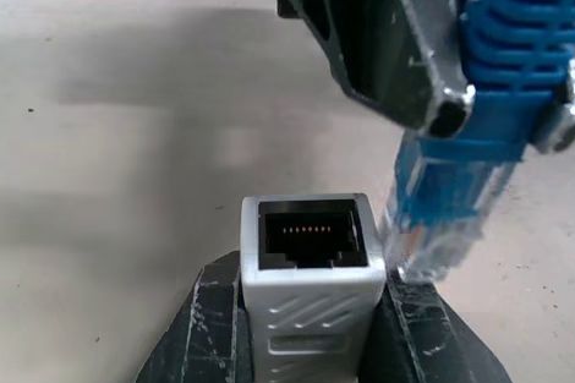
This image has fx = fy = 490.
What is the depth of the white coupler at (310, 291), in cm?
7.3
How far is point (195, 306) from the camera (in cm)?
7.3
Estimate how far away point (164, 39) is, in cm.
18.5
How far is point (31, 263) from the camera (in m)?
0.106
